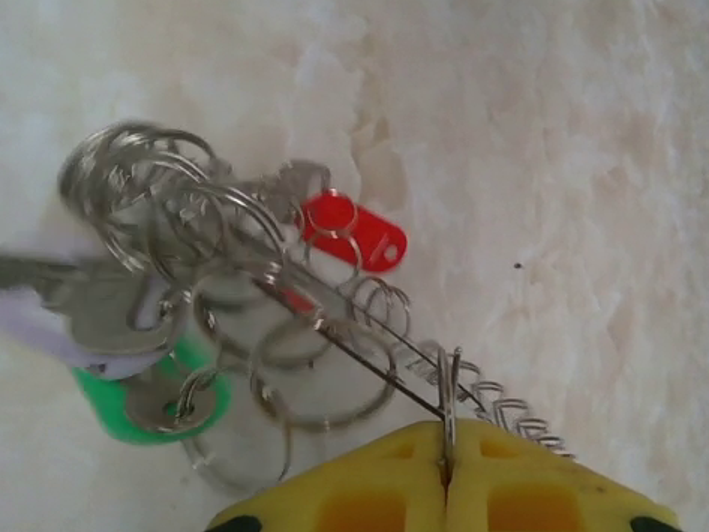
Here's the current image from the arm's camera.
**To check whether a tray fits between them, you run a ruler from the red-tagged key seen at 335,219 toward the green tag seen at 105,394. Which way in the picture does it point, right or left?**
left

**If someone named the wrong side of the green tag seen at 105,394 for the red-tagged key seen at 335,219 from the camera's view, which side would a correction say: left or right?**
right

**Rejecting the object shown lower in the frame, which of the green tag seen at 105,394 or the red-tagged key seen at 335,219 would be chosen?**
the red-tagged key

